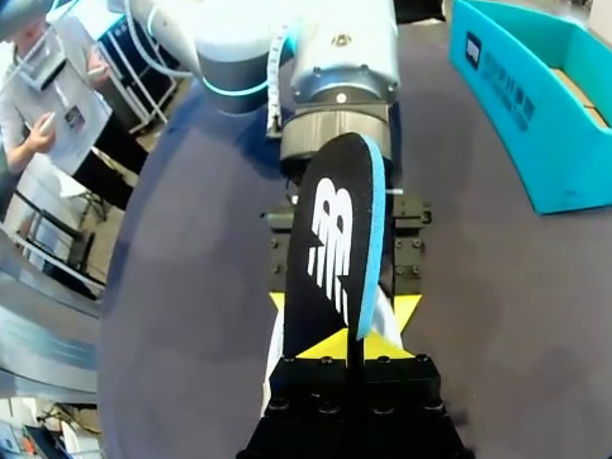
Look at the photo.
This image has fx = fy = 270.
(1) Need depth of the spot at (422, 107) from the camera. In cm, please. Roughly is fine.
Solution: The depth is 34 cm.
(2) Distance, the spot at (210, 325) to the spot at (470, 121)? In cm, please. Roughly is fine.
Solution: Just about 43 cm.
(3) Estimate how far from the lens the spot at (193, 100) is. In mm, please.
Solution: That's 568 mm.
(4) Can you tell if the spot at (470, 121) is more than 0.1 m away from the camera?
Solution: yes
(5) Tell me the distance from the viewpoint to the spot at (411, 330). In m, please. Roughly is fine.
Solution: That's 0.21 m.
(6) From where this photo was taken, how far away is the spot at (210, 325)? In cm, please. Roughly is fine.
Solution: I'd estimate 27 cm.
